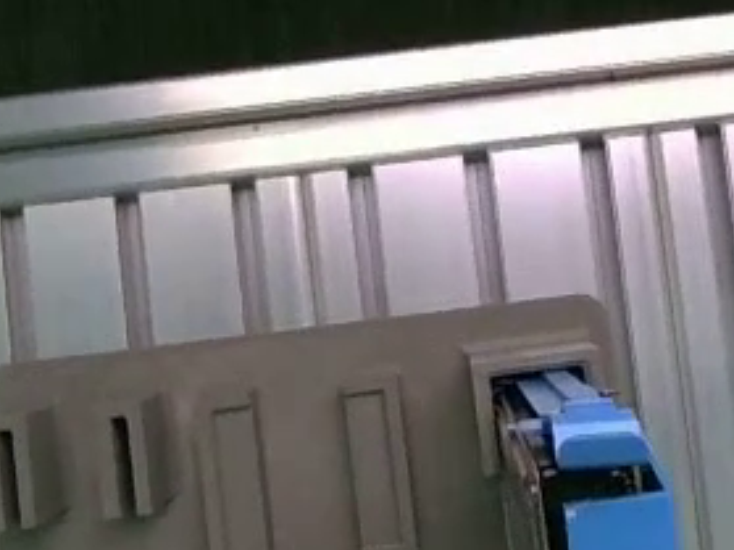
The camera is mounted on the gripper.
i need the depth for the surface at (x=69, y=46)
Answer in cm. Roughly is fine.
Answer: Looks like 119 cm.
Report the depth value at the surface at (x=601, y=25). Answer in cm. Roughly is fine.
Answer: Looks like 114 cm.
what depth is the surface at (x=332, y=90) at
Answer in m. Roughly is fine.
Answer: The depth is 0.35 m.
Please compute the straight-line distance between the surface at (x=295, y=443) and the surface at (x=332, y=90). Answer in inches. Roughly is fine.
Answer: About 5 in.
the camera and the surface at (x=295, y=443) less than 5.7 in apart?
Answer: no
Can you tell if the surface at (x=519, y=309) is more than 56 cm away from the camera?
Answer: no
